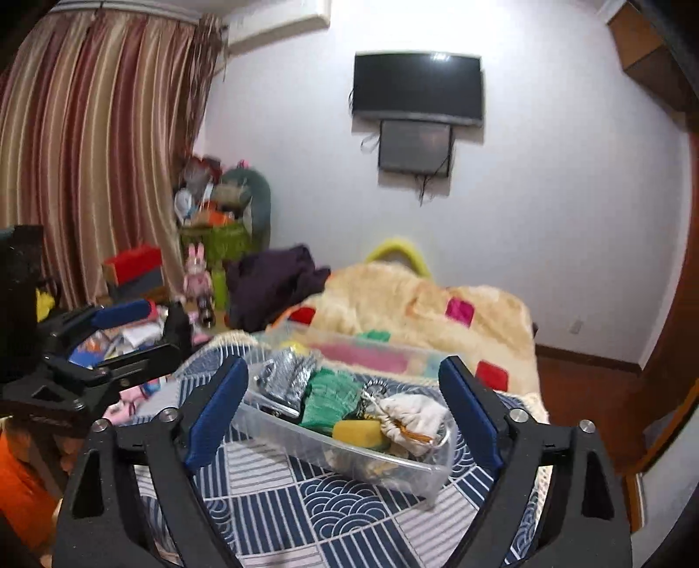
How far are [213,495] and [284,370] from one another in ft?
0.558

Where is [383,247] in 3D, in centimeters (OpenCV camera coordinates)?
(25.3, -25.7, 159.3)

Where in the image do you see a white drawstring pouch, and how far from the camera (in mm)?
(410, 415), 218 mm

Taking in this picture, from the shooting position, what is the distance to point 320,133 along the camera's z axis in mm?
1491

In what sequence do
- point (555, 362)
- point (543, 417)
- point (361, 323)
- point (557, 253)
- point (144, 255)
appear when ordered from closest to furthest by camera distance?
1. point (543, 417)
2. point (361, 323)
3. point (144, 255)
4. point (557, 253)
5. point (555, 362)

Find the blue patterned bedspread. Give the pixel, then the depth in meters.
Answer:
[306, 515], 0.190 meters

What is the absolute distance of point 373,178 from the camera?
1.485 metres

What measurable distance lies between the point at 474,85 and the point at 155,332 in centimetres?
182.5

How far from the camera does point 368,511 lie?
19.2 centimetres

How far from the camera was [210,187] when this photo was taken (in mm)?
1648

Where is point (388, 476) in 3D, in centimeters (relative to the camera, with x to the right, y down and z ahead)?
(4.2, 16.8, 19.9)

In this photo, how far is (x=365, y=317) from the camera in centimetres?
75.4

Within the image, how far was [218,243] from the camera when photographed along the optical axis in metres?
1.516

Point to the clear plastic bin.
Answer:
(349, 458)

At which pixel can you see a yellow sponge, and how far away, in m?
(360, 433), 0.212 m

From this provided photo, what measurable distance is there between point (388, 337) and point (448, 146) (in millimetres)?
1111

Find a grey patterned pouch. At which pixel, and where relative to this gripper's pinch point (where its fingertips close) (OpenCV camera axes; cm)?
(286, 385), offset (-6.1, 6.6, 14.7)

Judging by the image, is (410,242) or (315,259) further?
(315,259)

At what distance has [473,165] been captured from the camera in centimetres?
122.9

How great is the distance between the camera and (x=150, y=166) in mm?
1355

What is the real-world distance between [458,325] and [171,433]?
28.39 inches

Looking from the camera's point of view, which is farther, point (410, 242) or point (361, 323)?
point (410, 242)
